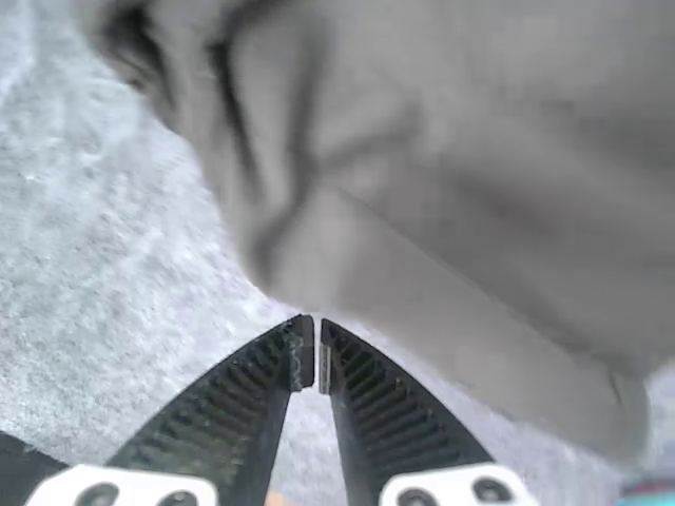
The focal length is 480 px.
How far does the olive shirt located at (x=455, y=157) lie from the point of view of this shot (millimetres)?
Approximately 148 millimetres.
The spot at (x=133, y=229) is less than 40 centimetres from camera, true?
Yep
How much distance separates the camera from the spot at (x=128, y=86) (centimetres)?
Its depth is about 14 centimetres.
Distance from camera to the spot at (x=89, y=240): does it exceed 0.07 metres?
Yep
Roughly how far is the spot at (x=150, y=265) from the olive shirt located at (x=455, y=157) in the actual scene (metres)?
Roughly 0.11 metres.
